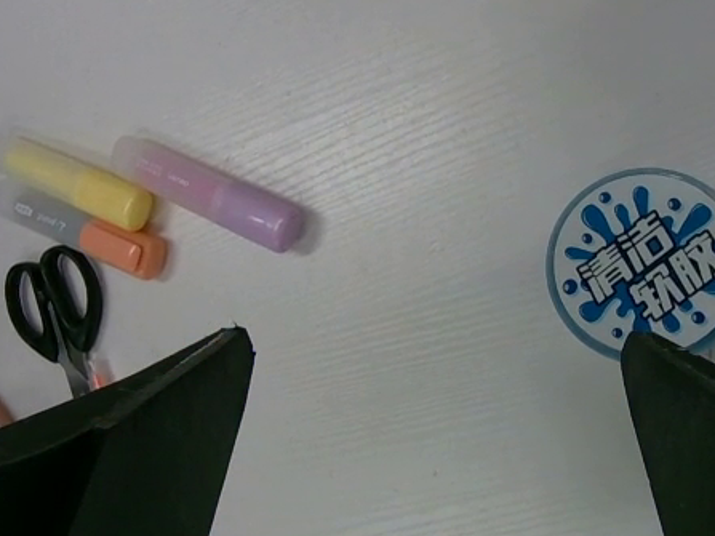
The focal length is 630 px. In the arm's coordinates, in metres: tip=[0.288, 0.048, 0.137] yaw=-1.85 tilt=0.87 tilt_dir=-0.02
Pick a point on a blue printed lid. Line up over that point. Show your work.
Blue printed lid: pixel (647, 247)
Where the gripper would land: (529, 295)
Gap right in the image ≈ 0.049 m
Gap up in the image ≈ 0.021 m
Image right, in the arm's axes = (cos(yaw), sin(yaw)) = (cos(-1.85), sin(-1.85)) = (-0.276, -0.961)
Image up, in the arm's axes = (-sin(yaw), cos(yaw)) = (0.961, -0.276)
Move = gap right × image right + gap up × image up = 0.049 × (-0.276, -0.961) + 0.021 × (0.961, -0.276) = (0.007, -0.053) m
Goal = tip + move = (0.288, 0.048) + (0.007, -0.053) = (0.295, -0.005) m
Distance to move = √(0.007² + (-0.053)²) = 0.053 m
Lined up to begin with (within 0.02 m)? 0.053 ≥ 0.02, so no
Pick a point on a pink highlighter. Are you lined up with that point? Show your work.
Pink highlighter: pixel (269, 220)
Where the gripper would land: (529, 295)
Gap right in the image ≈ -0.120 m
Gap up in the image ≈ 0.035 m
Image right, in the arm's axes = (cos(yaw), sin(yaw)) = (cos(-1.85), sin(-1.85)) = (-0.276, -0.961)
Image up, in the arm's axes = (-sin(yaw), cos(yaw)) = (0.961, -0.276)
Move = gap right × image right + gap up × image up = -0.120 × (-0.276, -0.961) + 0.035 × (0.961, -0.276) = (0.067, 0.106) m
Goal = tip + move = (0.288, 0.048) + (0.067, 0.106) = (0.355, 0.154) m
Distance to move = √(0.067² + 0.106²) = 0.125 m
Lined up (within 0.02 m)? 0.125 ≥ 0.02, so no
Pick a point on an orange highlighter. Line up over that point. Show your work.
Orange highlighter: pixel (138, 255)
Where the gripper would land: (529, 295)
Gap right in the image ≈ -0.201 m
Gap up in the image ≈ 0.018 m
Image right, in the arm's axes = (cos(yaw), sin(yaw)) = (cos(-1.85), sin(-1.85)) = (-0.276, -0.961)
Image up, in the arm's axes = (-sin(yaw), cos(yaw)) = (0.961, -0.276)
Move = gap right × image right + gap up × image up = -0.201 × (-0.276, -0.961) + 0.018 × (0.961, -0.276) = (0.073, 0.188) m
Goal = tip + move = (0.288, 0.048) + (0.073, 0.188) = (0.361, 0.236) m
Distance to move = √(0.073² + 0.188²) = 0.202 m
Lined up to begin with (within 0.02 m)? 0.202 ≥ 0.02, so no
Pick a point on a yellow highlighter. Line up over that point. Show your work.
Yellow highlighter: pixel (77, 183)
Where the gripper would land: (529, 295)
Gap right in the image ≈ -0.240 m
Gap up in the image ≈ 0.057 m
Image right, in the arm's axes = (cos(yaw), sin(yaw)) = (cos(-1.85), sin(-1.85)) = (-0.276, -0.961)
Image up, in the arm's axes = (-sin(yaw), cos(yaw)) = (0.961, -0.276)
Move = gap right × image right + gap up × image up = -0.240 × (-0.276, -0.961) + 0.057 × (0.961, -0.276) = (0.121, 0.215) m
Goal = tip + move = (0.288, 0.048) + (0.121, 0.215) = (0.409, 0.263) m
Distance to move = √(0.121² + 0.215²) = 0.247 m
Lined up to begin with (within 0.02 m)? 0.247 ≥ 0.02, so no
